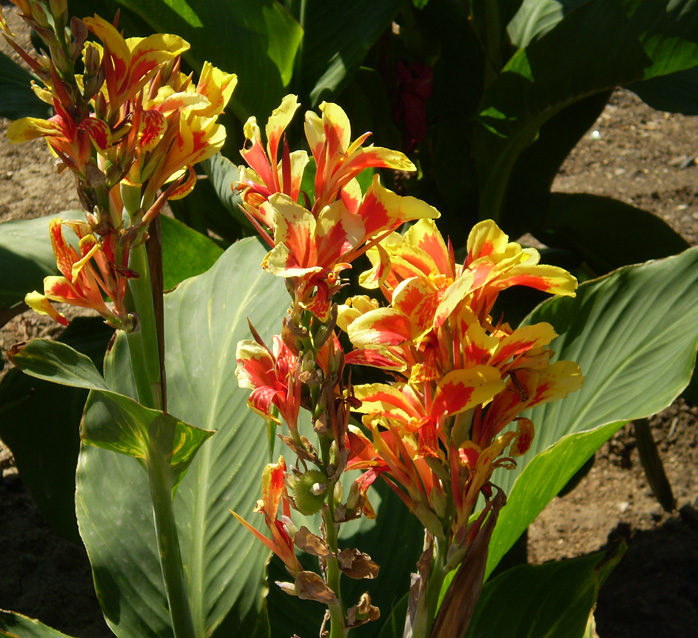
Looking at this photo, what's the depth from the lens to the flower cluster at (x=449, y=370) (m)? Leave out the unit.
0.725
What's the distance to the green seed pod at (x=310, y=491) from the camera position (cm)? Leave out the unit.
70.7
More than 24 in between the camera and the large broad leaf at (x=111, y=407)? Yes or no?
yes
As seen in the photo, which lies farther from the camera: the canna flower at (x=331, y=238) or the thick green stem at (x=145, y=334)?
thick green stem
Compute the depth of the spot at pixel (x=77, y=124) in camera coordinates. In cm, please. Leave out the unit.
72.4
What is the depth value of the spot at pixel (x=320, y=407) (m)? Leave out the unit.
0.698
